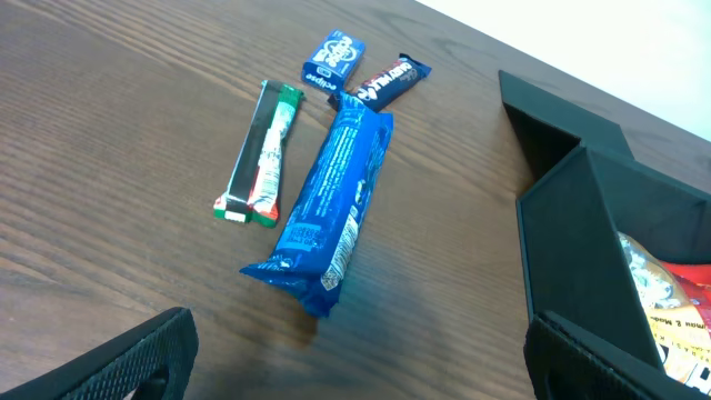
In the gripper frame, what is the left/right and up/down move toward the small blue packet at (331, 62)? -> 0.024 m left and 0.041 m up
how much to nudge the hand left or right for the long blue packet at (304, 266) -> 0.027 m left
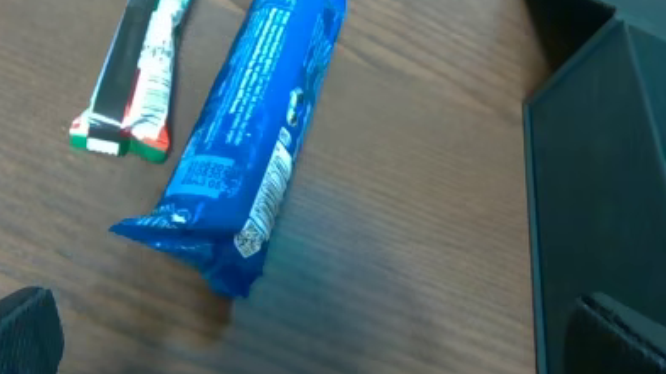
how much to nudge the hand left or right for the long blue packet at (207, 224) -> 0.033 m left
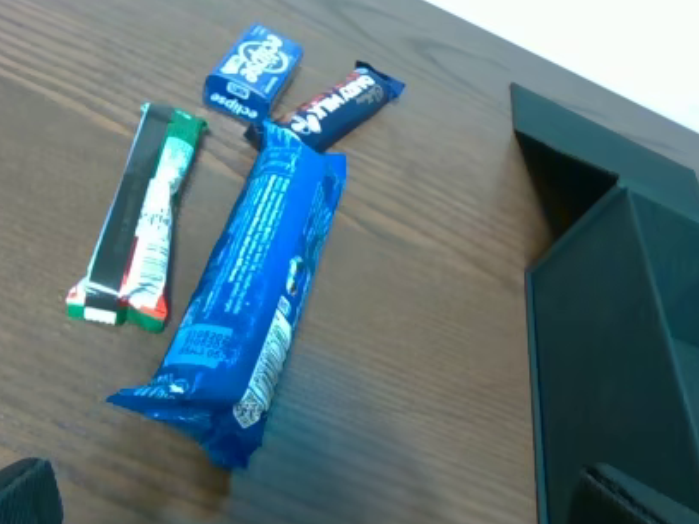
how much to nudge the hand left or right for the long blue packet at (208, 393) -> 0.033 m left
